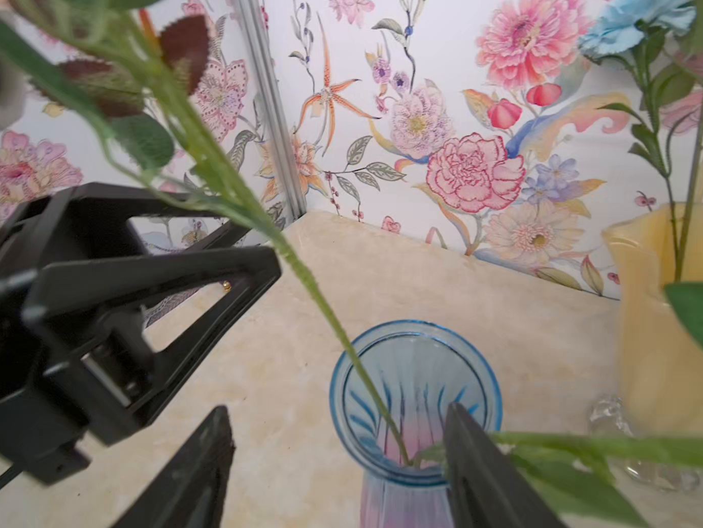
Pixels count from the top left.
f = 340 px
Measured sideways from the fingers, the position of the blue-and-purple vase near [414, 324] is 2.1 inches right.
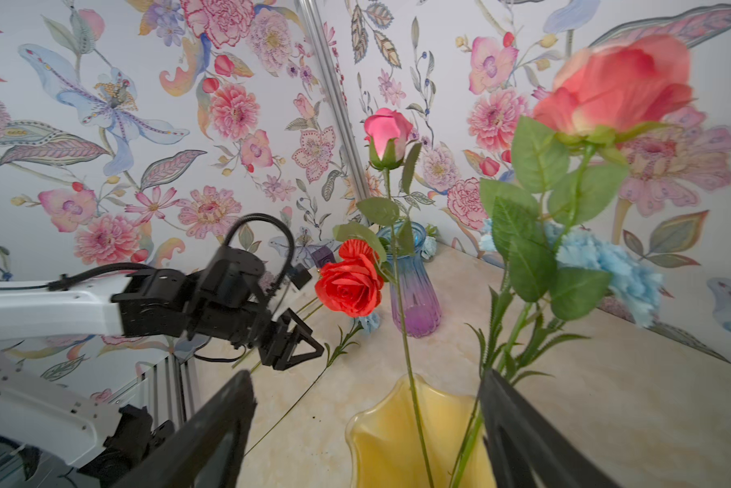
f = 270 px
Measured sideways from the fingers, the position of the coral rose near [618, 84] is 6.0 inches right.
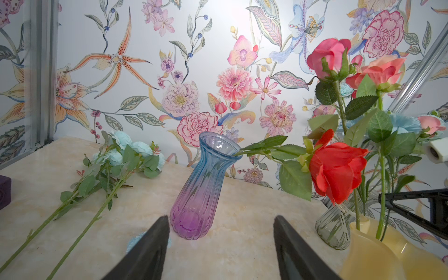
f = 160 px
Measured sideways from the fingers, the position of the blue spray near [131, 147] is 9.7 inches left.
